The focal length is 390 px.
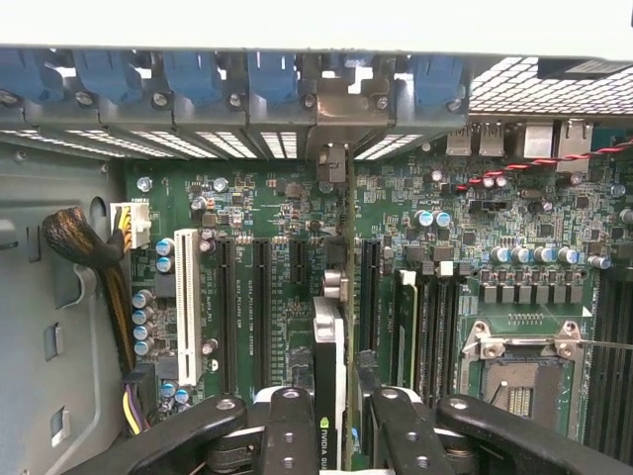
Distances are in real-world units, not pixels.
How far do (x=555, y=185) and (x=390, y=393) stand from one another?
184 mm

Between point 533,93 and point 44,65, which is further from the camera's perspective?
point 533,93

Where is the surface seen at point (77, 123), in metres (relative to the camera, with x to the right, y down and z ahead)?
(-0.067, -0.033, 0.108)

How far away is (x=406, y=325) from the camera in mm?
210

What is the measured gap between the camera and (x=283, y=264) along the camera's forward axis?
0.223 metres

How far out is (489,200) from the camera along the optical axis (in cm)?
22.2

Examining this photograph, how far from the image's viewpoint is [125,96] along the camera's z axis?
0.101m

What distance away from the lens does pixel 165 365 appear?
0.224 m

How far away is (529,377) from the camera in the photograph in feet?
0.771

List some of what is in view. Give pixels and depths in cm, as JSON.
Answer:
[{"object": "motherboard", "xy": [277, 296], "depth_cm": 22.5}, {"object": "gpu", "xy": [328, 345], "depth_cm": 14.5}]

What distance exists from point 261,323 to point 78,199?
0.113 meters

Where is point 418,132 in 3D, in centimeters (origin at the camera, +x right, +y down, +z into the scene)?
(3.2, -3.4, 12.0)

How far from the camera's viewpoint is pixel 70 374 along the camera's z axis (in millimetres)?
176

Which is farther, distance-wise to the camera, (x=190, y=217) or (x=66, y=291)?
(x=190, y=217)

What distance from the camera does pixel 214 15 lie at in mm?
66

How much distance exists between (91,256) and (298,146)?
0.308 feet

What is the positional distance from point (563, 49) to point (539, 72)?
28 mm

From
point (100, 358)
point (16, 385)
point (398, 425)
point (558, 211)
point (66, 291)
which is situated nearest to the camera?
point (398, 425)
